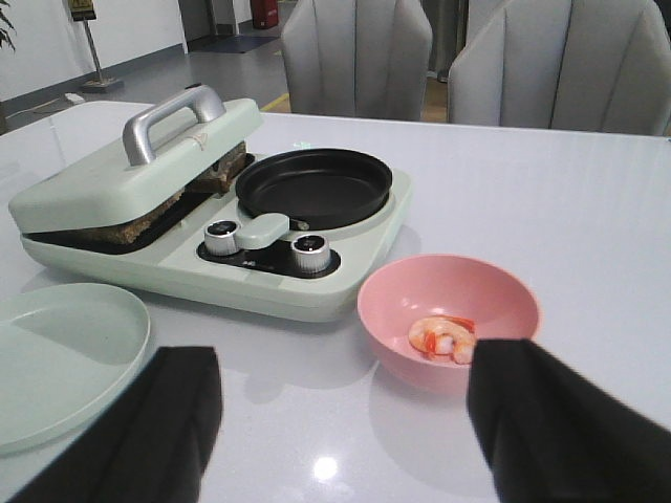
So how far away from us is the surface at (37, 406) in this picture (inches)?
15.4
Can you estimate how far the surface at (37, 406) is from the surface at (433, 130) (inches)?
27.3
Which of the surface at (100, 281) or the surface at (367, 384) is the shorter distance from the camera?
surface at (367, 384)
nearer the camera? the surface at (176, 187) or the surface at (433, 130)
surface at (176, 187)
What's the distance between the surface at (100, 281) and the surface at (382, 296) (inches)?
10.9
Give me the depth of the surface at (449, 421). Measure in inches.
14.5
